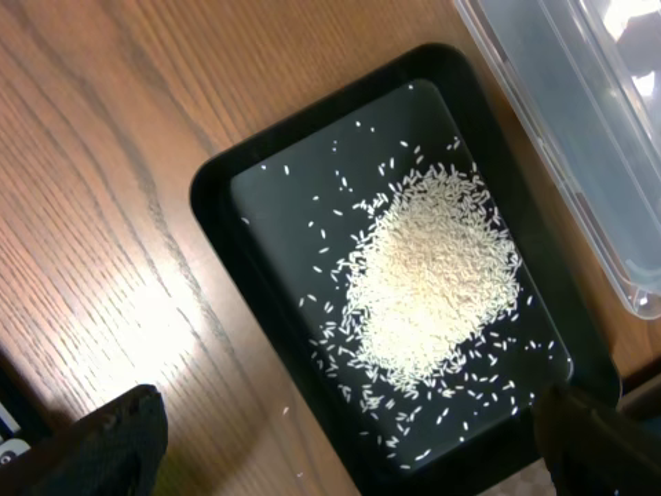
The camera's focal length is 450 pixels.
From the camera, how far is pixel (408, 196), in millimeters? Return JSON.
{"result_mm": 304}
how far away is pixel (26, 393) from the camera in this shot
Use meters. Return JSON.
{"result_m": 0.308}
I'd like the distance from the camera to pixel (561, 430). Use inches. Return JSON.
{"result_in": 3.2}
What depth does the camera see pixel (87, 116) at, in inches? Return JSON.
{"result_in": 11.5}
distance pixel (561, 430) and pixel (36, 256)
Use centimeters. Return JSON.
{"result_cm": 32.3}
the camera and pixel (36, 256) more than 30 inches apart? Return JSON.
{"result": false}
